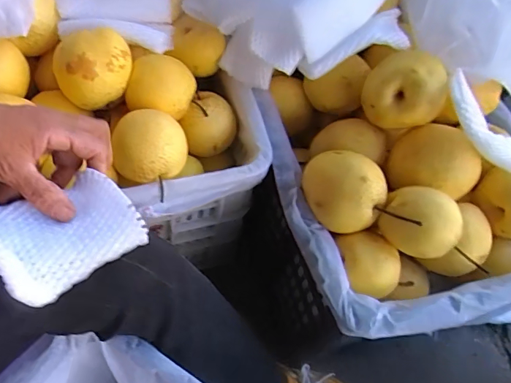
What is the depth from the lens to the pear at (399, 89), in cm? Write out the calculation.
Edge pixels: (361, 89), (448, 89)
Physical size parallel to the image plane ≈ 10.1 cm
Size in the image = 448 − 361 = 87 px
Focal length ≈ 430 px
Distance = focal length × physical size / size in the image = 430 × 10.1 / 87 = 49.9 cm
